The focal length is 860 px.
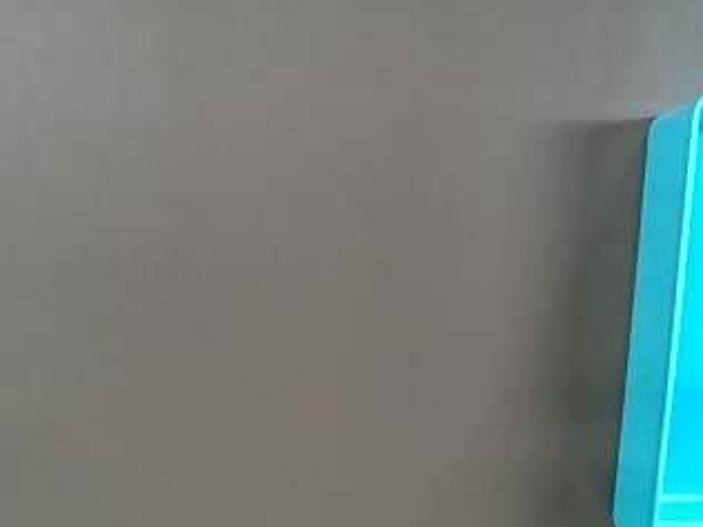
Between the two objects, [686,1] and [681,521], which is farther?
[681,521]

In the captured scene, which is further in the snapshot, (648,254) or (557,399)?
(557,399)

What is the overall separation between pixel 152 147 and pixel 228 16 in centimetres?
10.3

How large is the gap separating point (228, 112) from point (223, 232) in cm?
8.3

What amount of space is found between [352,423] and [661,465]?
0.699 feet

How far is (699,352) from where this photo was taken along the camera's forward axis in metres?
0.62

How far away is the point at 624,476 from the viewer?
2.001 ft

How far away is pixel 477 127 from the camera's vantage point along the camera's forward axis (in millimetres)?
596

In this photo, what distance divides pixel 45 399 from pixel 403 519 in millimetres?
275

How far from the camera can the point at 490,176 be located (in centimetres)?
60.1

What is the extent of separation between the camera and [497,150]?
59.9 cm

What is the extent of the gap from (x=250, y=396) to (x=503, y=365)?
7.22 inches

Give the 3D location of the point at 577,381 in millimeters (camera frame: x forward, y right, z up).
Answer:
(620, 163, -85)

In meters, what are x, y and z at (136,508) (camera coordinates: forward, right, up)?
(0.626, -0.158, -0.180)

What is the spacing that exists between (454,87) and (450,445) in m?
0.26

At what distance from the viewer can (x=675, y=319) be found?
51.6 cm

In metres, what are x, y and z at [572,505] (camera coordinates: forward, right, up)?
(0.632, 0.163, -0.179)

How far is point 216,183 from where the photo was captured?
0.60 meters

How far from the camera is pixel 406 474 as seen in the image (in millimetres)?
627

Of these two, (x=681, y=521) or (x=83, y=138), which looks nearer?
(x=83, y=138)

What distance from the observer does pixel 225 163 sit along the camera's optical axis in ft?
1.96
